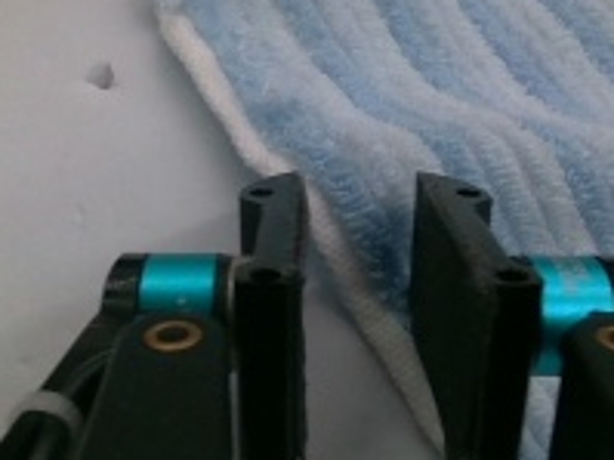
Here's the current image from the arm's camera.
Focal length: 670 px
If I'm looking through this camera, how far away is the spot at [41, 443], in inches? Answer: 2.4 in
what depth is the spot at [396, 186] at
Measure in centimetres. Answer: 10.1 cm
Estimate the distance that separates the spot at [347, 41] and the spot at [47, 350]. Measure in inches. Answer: 3.3 in
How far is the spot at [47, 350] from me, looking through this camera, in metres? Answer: 0.103 m
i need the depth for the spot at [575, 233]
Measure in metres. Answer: 0.105 m
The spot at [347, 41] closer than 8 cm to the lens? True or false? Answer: false
